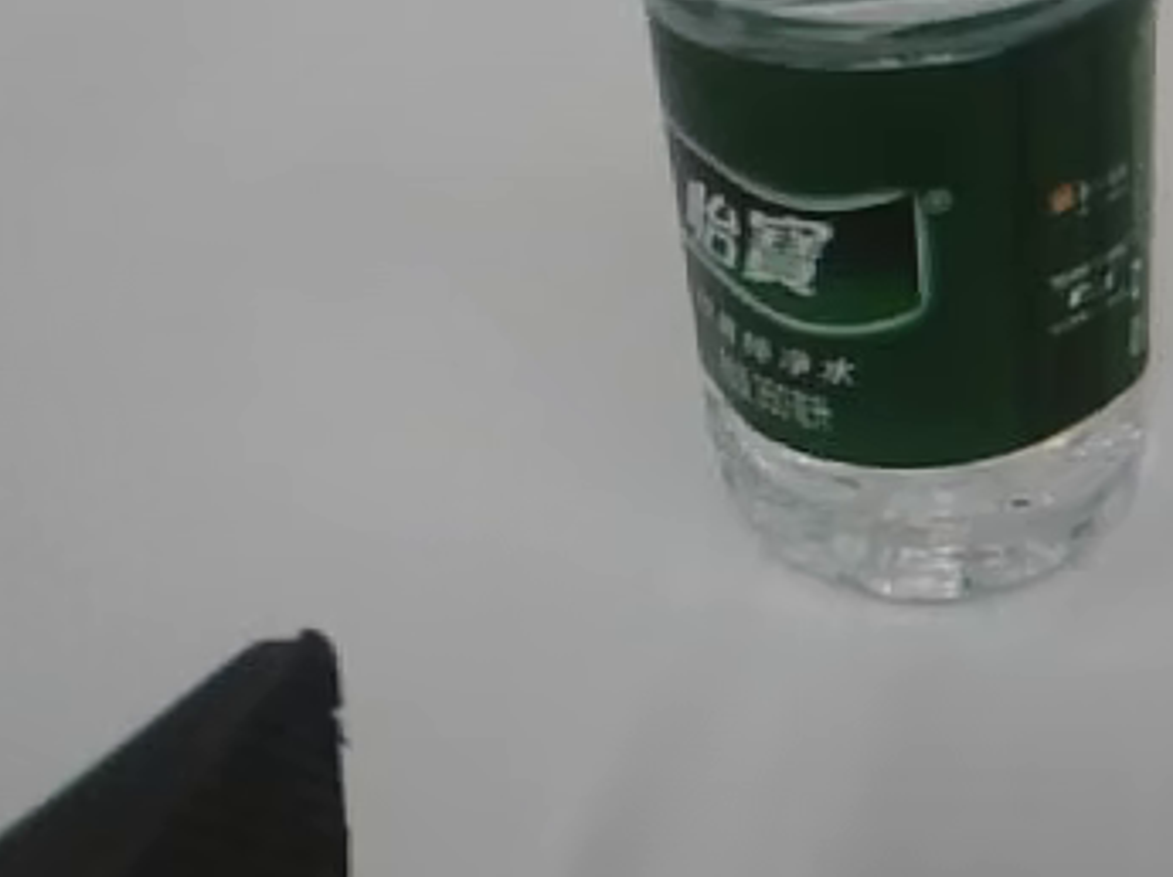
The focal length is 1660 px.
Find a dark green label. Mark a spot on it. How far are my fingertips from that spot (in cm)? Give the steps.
Where the fingertips would meet: at (817, 689), depth ≈ 12.1 cm
Dark green label: at (919, 239), depth ≈ 18.3 cm
Ahead = object depth − fingertip depth = 18.3 − 12.1 = 6.2 cm
Right of the fingertips ≈ 1.1 cm
Down from the fingertips ≈ -3.6 cm
Total distance = √(ahead² + right² + down²) = √(6.2² + 1.1² + (-3.6)²) = 7.3 cm
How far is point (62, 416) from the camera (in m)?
0.263
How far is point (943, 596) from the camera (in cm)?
21.8
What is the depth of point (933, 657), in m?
0.213
